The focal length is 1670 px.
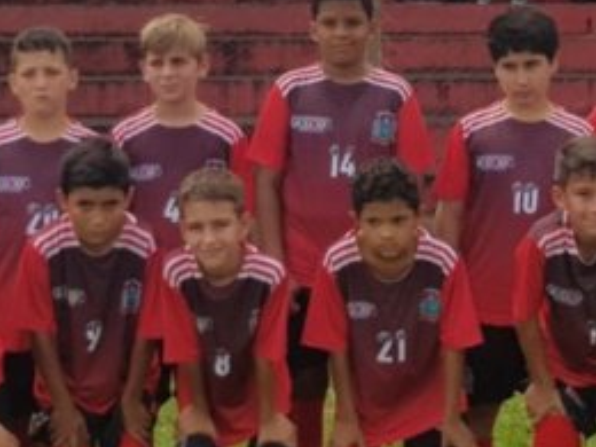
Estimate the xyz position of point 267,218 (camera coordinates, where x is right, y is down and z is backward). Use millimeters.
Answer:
(-103, -15, -5529)

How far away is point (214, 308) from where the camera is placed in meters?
5.07

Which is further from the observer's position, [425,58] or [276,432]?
[425,58]

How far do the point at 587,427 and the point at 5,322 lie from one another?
6.12ft

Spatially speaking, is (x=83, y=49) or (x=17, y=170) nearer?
(x=17, y=170)

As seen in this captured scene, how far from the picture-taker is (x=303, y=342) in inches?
206

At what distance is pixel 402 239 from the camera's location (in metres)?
4.97

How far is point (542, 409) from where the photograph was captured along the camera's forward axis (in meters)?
5.08

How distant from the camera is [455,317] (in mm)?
5050

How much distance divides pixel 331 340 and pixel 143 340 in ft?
1.89

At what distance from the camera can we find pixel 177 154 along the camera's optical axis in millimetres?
5452

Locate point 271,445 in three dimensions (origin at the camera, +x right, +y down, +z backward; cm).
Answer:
(-8, 68, -507)

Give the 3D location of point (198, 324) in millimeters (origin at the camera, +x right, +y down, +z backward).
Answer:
(-304, 308, -5077)

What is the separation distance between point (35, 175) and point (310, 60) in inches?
408

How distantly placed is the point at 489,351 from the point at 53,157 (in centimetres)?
155

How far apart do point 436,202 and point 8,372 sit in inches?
60.0

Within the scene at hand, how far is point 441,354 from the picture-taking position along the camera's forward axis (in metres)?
5.17

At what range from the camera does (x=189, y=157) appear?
17.9ft

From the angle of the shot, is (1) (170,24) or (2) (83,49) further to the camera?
(2) (83,49)

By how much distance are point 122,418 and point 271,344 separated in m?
0.54

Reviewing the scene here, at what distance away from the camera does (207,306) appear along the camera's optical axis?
5075mm
